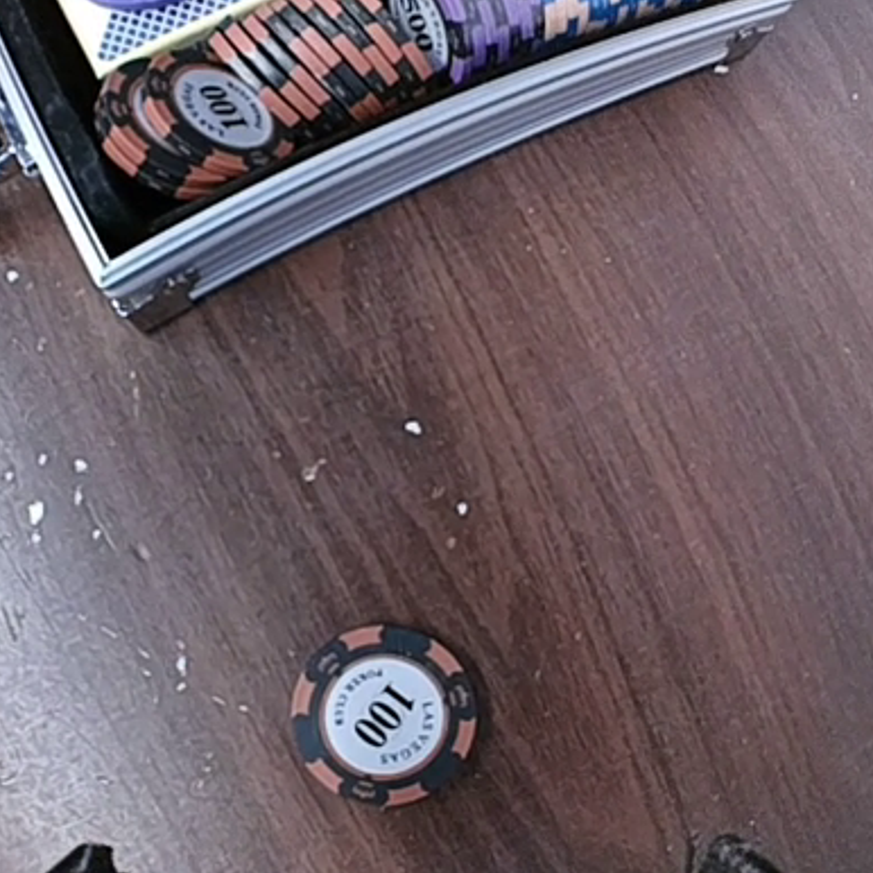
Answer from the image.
I need the width of the poker chip at [383, 702]. Measure in cm.
Answer:
I'd put it at 4.0 centimetres.
How far into the scene is the poker chip at [383, 702], counting from the camera in cm?
Answer:
16.1 centimetres, roughly.
